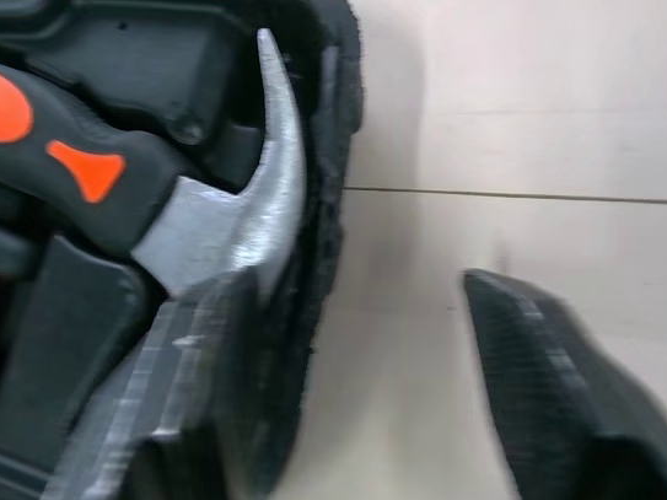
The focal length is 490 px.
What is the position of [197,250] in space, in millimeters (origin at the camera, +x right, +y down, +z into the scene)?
(-30, 0, 105)

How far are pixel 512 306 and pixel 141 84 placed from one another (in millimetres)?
96

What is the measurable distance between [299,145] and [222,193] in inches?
0.84

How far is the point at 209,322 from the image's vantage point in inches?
2.77

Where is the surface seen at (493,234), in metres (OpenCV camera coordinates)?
(0.039, -0.004, 0.122)

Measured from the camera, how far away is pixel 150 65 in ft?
0.375

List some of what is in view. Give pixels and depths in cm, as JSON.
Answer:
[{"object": "hammer", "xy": [225, 231], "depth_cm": 10.3}]

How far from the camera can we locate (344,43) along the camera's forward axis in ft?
0.333

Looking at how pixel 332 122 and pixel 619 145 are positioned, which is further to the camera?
pixel 619 145

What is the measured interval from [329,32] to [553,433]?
84 mm

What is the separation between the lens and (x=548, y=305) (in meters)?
0.079

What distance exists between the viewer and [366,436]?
105 millimetres

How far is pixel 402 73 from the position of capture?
0.135 m

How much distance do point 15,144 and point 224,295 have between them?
8.1 centimetres

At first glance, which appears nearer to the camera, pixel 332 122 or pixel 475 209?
pixel 332 122

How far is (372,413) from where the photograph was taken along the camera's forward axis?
0.348ft

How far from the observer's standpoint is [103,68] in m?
0.118

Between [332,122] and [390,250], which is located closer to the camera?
[332,122]
